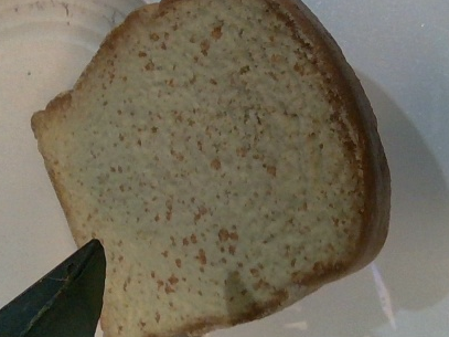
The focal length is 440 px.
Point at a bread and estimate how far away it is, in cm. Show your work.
Position in the image: (211, 148)
Endpoints: (161, 0), (268, 313)
Apparent size = √((268 - 161)² + (313 - 0)²) = 331 px
Actual size ≈ 10.2 cm
Depth = focal length · actual size / apparent size = 440 · 10.2 / 331 = 13.6 cm
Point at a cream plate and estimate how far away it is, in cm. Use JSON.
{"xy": [8, 16], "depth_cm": 21.6}
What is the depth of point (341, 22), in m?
0.181
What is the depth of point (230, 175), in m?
0.134
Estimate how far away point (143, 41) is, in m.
0.147
